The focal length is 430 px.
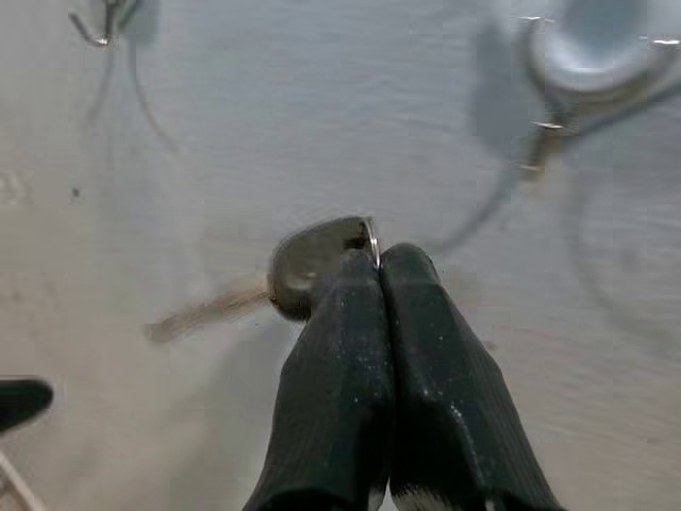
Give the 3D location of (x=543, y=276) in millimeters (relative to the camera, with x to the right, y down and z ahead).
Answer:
(70, 9, 147)

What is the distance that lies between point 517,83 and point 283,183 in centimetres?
10.8

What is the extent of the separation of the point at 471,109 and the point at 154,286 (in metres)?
0.24

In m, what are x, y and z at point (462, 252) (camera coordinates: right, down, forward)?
(0.046, 0.001, 0.160)

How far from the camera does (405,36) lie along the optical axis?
14.8 cm

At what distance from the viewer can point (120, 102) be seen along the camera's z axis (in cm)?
25.6

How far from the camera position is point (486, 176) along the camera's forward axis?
0.15m

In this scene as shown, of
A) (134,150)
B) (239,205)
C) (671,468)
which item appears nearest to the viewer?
(671,468)

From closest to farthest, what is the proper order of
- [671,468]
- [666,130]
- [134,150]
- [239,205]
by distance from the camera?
[666,130], [671,468], [239,205], [134,150]

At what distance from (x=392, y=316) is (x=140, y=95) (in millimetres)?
233

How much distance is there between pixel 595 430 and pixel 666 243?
0.07 meters

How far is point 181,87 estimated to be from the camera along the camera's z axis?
0.22 metres

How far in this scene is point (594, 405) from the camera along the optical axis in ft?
0.49

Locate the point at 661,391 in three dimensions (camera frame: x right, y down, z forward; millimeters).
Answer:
(103, 45, 136)

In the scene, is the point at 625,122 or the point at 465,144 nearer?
the point at 625,122

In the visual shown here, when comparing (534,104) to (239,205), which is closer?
(534,104)

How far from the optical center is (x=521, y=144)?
0.445 feet

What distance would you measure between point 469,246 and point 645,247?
0.174 ft

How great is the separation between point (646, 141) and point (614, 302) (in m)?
0.05

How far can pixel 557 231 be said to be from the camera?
0.458 feet

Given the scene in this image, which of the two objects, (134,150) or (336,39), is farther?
(134,150)

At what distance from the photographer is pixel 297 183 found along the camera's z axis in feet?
0.64

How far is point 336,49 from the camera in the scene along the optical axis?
0.17m
